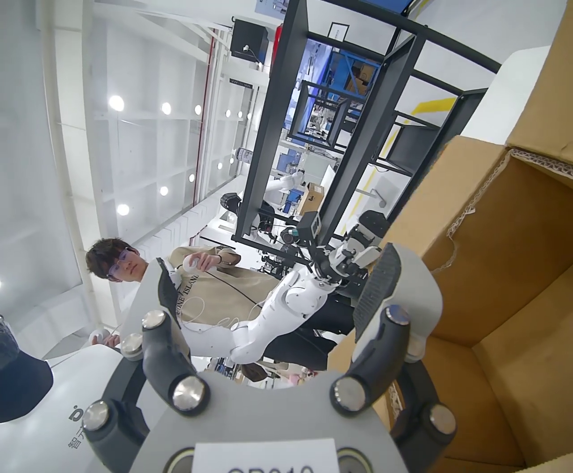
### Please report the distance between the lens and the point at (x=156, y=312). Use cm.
8 centimeters

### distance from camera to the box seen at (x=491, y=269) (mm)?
228 millimeters

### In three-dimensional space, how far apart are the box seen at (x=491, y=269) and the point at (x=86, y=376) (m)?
0.62 meters

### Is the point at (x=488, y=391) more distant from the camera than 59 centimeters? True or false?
false

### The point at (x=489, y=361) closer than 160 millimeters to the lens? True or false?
false

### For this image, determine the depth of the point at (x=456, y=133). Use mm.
800 millimeters

